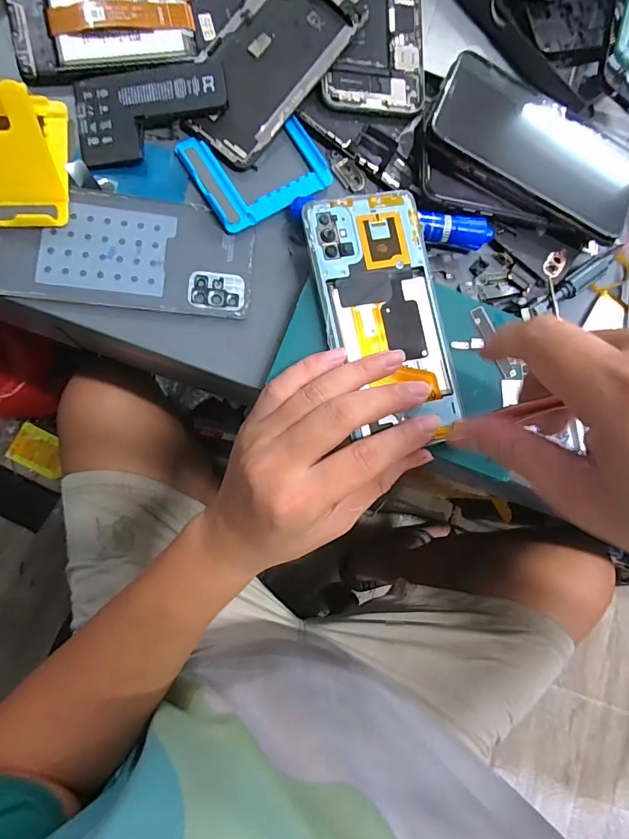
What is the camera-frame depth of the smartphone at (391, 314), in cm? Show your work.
Opposite edges: (346, 197), (396, 424)
True size across the line of sight ≈ 14.4 cm
Apparent size = sqrt((396 - 346)^2 + (424 - 197)^2) = 232 px
Focal length ≈ 440 px
Distance = focal length * true size / apparent size = 440 * 14.4 / 232 = 27.3 cm
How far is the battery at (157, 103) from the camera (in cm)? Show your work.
Opposite edges: (77, 127), (227, 100)
True size across the line of sight ≈ 9.6 cm
Apparent size = sqrt((227 - 77)^2 + (127 - 100)^2) = 152 px
Distance = focal length * true size / apparent size = 440 * 9.6 / 152 = 27.8 cm
